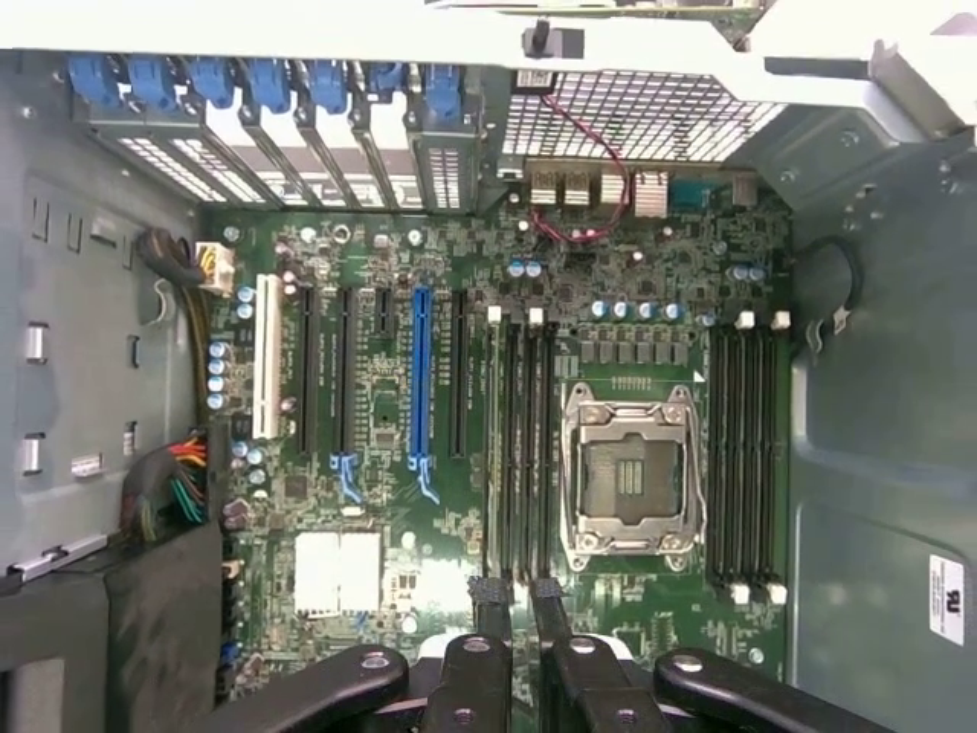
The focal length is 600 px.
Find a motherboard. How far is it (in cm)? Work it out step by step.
Pixel: (460, 400)
Edge pixels: (231, 463), (786, 435)
Size in the image = √((786 - 231)² + (463 - 435)²) = 556 px
Physical size ≈ 30.6 cm
Distance from the camera = focal length · physical size / size in the image = 600 · 30.6 / 556 = 33.0 cm
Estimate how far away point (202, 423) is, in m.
0.328
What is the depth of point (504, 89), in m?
0.229
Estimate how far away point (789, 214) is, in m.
0.343
